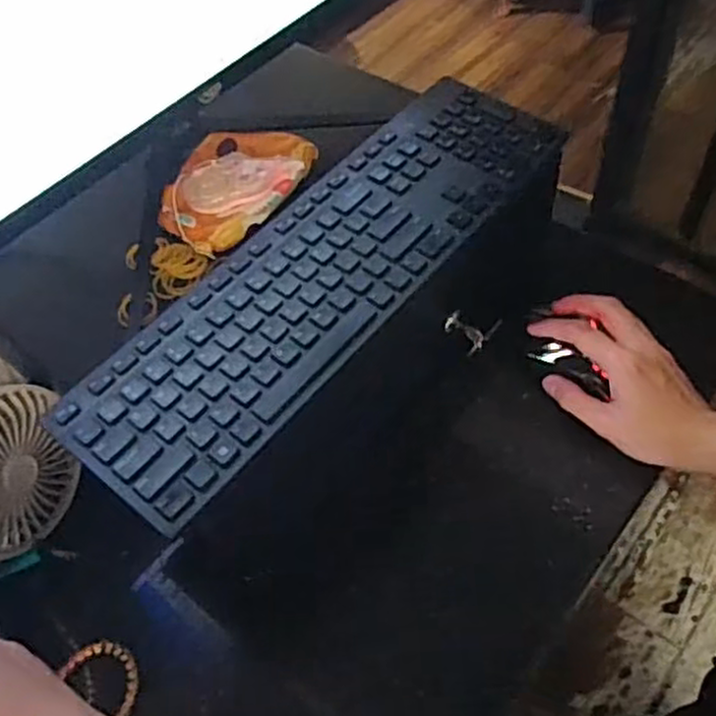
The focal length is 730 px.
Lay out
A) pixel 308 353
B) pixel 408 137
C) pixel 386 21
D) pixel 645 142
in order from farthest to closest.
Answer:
pixel 386 21
pixel 645 142
pixel 408 137
pixel 308 353

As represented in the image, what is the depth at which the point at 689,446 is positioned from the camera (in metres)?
0.517

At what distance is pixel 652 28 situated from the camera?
1.432 metres

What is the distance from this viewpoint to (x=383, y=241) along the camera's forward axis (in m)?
0.530

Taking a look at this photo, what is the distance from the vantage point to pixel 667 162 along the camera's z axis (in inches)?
61.58

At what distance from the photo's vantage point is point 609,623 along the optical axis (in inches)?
51.85

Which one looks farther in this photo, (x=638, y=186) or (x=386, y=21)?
(x=386, y=21)

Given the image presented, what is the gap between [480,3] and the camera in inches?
98.95

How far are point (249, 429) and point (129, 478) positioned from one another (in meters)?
0.076

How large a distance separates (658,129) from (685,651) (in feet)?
3.368

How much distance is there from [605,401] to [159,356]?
332mm

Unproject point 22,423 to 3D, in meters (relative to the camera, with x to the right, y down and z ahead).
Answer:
(-0.243, 0.047, 0.527)

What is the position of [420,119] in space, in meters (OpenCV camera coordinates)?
(0.052, -0.197, 0.601)

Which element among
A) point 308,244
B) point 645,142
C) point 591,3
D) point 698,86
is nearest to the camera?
point 308,244

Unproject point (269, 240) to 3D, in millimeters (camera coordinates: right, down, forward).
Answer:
(-65, -87, 537)

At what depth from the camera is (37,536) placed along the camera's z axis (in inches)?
21.39

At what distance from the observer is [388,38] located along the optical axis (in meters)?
2.613

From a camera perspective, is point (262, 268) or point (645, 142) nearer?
point (262, 268)

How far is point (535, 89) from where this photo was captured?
240.5 cm

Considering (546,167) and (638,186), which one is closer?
(546,167)

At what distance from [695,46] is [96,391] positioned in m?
1.375

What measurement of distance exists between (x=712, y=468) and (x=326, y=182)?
1.158 ft

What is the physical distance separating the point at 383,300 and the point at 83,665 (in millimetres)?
318
